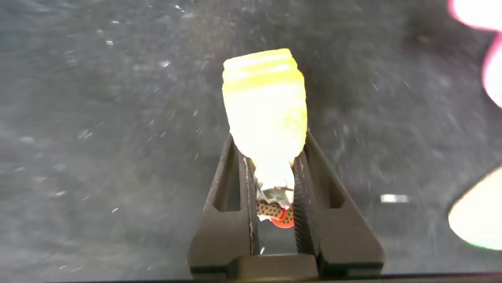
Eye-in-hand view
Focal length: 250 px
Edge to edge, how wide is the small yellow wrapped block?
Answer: ~2.7 cm.
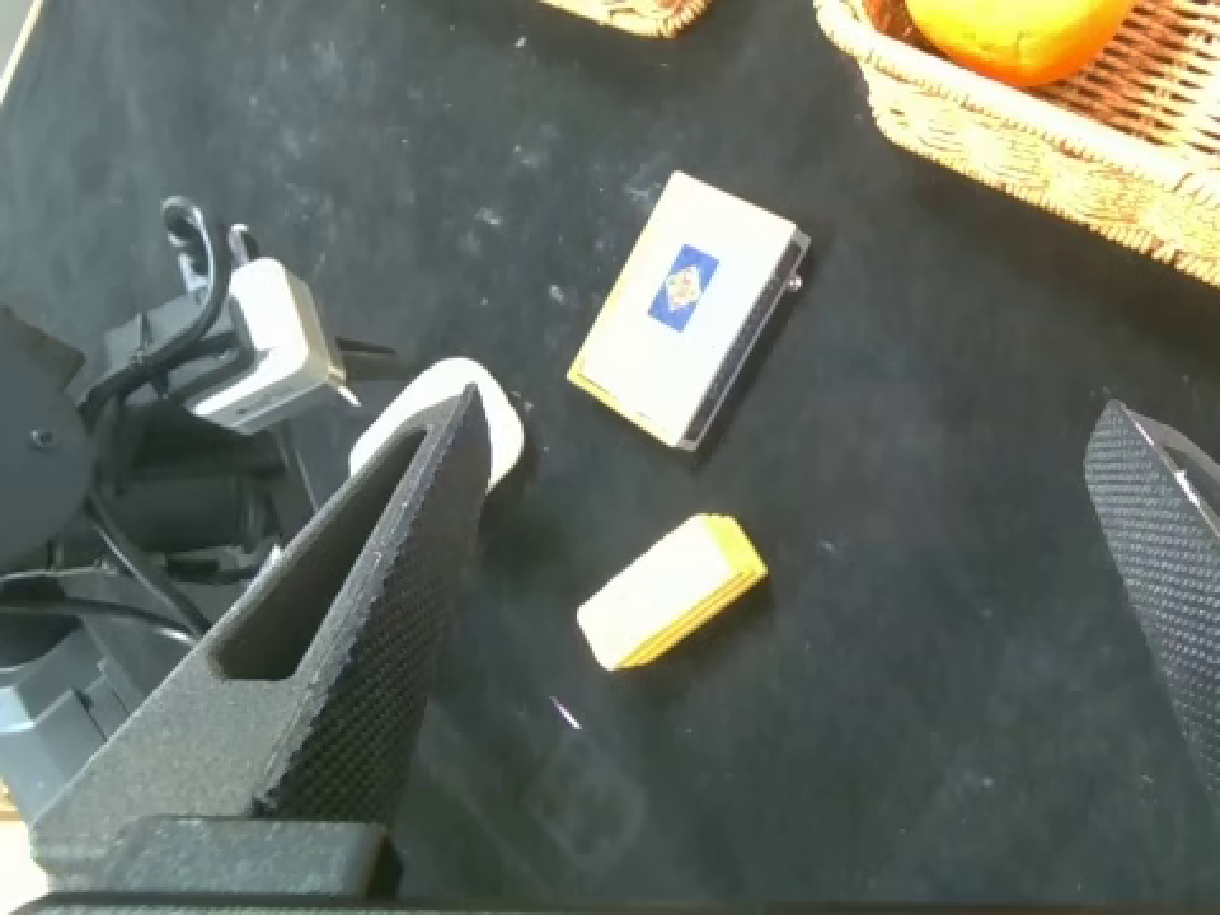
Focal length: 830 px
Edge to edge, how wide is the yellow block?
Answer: ~3.4 cm.
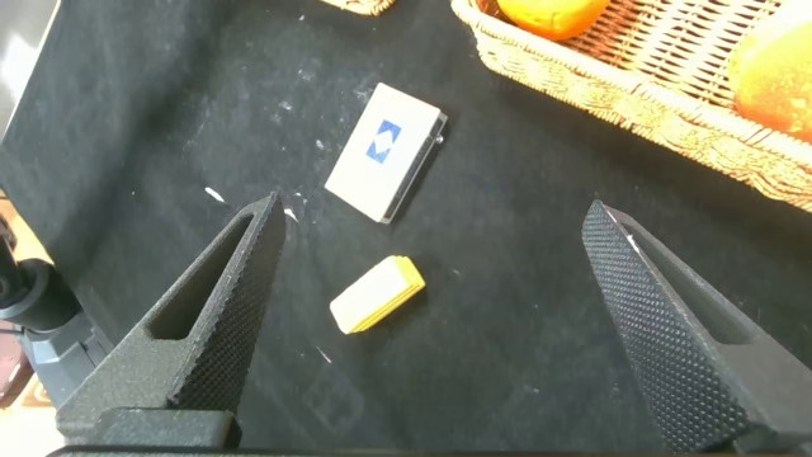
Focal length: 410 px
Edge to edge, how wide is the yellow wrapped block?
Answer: ~3.5 cm.
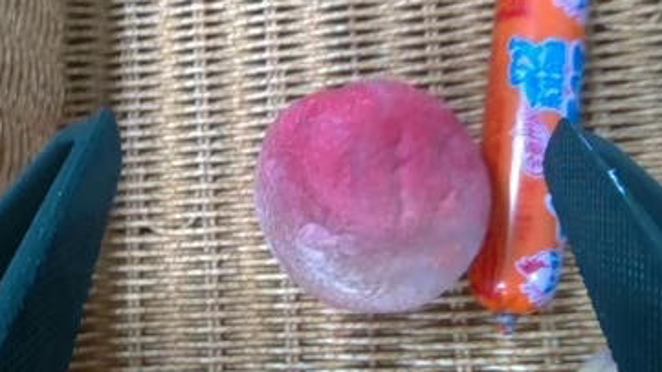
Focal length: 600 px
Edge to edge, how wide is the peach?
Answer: ~6.7 cm.
